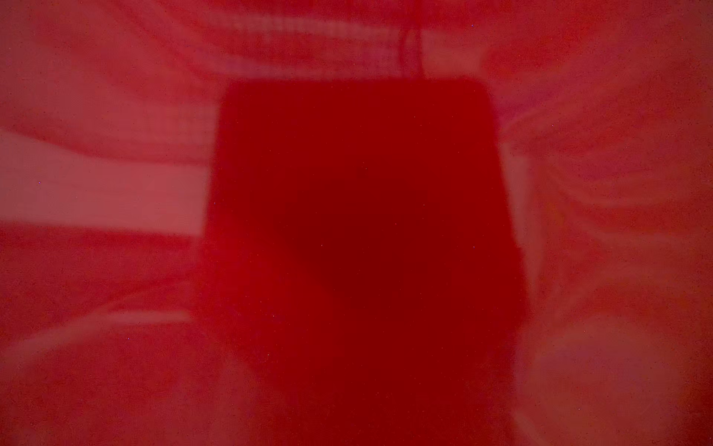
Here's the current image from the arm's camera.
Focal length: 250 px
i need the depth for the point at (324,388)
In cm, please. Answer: The depth is 7.7 centimeters.
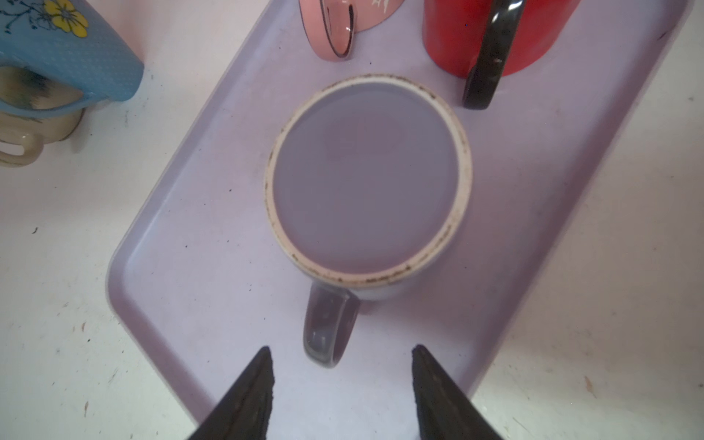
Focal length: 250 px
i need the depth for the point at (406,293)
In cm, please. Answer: The depth is 15.4 centimeters.
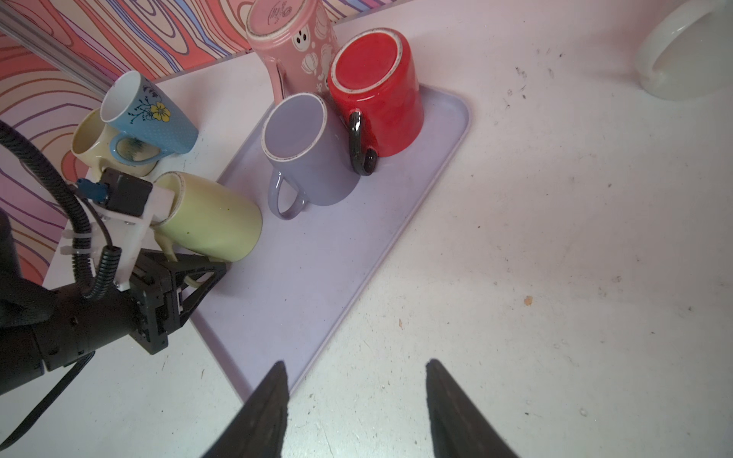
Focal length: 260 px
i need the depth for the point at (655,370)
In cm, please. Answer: The depth is 17.8 centimeters.
